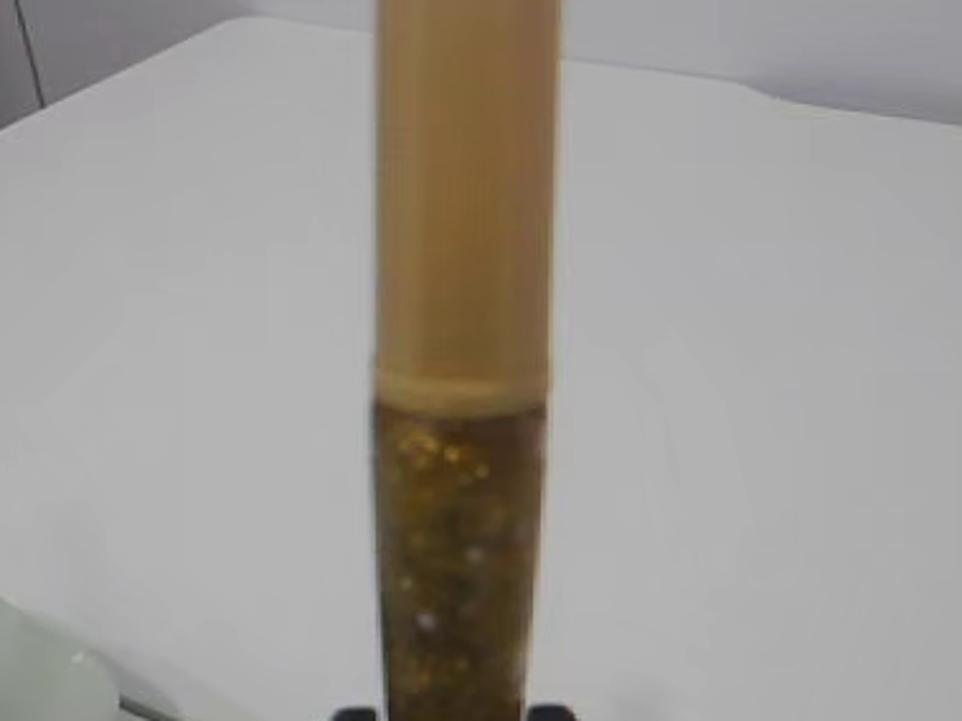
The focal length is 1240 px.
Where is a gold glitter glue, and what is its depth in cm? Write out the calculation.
Position in the image: (465, 427)
Edges: (376, 534), (539, 538)
Apparent size = √((539 - 376)² + (538 - 534)²) = 163 px
True size ≈ 1.3 cm
Depth = focal length · true size / apparent size = 1240 · 1.3 / 163 = 9.9 cm
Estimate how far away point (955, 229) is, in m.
0.61
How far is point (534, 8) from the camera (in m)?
0.08
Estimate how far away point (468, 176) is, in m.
0.09
